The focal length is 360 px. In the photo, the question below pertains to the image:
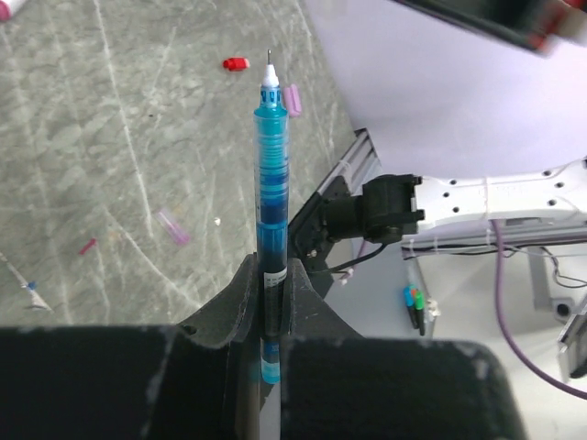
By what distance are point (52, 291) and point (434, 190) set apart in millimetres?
409

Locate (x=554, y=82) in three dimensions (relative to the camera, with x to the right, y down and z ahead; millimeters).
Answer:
(429, -230, 581)

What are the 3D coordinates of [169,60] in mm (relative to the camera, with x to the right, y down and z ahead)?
(-125, -164, 361)

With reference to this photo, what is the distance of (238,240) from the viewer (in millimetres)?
409

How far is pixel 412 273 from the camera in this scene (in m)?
0.863

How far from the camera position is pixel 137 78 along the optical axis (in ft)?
1.077

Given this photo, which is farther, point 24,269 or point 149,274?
point 149,274

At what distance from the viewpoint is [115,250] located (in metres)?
0.290

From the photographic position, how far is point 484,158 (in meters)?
0.692

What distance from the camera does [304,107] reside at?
57.0 centimetres

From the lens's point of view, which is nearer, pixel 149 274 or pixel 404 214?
pixel 149 274

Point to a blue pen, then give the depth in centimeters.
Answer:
[271,165], 9.6 centimeters

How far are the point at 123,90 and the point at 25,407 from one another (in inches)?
13.27

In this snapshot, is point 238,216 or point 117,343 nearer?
point 117,343

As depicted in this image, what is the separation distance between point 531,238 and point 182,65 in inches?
27.67

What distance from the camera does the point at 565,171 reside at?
1.303 feet

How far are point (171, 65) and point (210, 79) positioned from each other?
2.03 inches

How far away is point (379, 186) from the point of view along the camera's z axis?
47.3 cm
